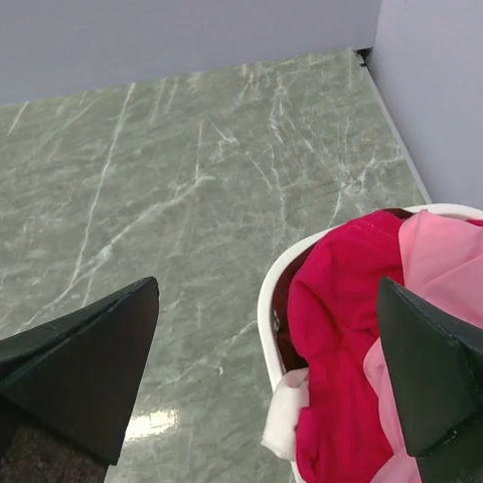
With respect to the gripper, is the pink cloth at x=342, y=443 located on the left or on the right? Answer: Right.
